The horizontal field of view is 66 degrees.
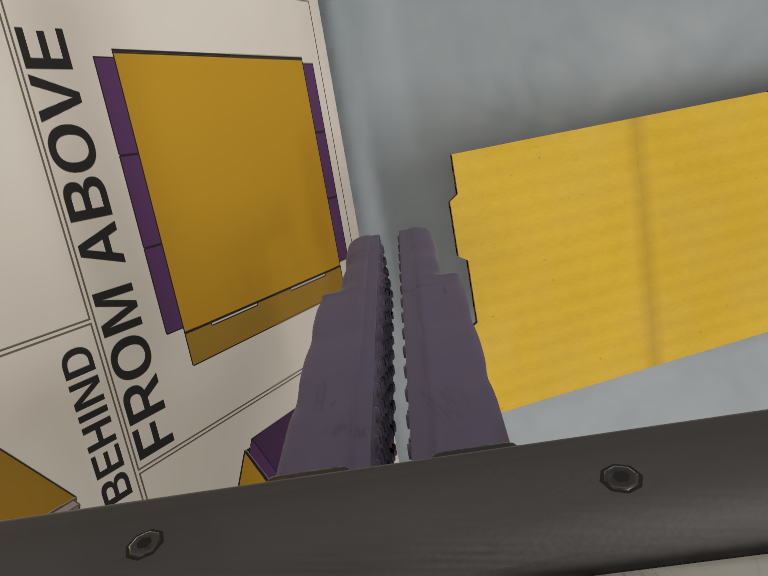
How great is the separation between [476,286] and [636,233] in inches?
2.71

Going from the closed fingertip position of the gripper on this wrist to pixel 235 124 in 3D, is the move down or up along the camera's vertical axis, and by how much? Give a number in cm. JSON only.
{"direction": "up", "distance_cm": 5.2}

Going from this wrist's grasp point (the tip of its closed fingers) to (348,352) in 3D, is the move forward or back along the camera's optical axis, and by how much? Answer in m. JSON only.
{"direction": "back", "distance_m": 0.079}

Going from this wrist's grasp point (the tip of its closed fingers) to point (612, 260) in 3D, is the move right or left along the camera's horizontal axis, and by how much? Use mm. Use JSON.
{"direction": "right", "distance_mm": 85}

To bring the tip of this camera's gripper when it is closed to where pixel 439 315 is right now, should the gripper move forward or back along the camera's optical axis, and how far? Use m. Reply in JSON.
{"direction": "back", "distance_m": 0.070}

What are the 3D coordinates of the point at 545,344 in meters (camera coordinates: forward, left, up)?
(0.228, -0.062, -0.022)

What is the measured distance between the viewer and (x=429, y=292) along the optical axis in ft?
0.492

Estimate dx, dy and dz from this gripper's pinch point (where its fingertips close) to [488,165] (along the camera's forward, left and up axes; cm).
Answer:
(0.1, -3.3, 3.5)

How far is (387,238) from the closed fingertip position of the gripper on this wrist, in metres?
0.084

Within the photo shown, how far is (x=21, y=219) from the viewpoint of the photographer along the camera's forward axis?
0.515 feet

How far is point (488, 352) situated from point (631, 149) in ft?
0.307

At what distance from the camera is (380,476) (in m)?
0.077

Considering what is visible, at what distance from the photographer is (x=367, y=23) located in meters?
0.267

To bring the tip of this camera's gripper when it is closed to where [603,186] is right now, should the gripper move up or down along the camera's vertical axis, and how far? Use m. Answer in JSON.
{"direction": "up", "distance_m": 0.030}

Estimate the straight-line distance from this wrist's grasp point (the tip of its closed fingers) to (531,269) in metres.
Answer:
0.053

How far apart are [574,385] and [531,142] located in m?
0.097

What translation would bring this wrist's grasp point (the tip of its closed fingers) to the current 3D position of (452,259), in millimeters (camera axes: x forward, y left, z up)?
(83, -30, 5)

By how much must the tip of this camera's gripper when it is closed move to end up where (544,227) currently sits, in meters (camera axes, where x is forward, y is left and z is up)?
(0.011, -0.056, 0.014)

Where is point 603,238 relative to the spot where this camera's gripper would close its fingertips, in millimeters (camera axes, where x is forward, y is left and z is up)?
(18, -80, 10)

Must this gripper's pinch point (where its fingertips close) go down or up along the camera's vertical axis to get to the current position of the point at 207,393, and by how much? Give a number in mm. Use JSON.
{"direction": "down", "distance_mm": 46}
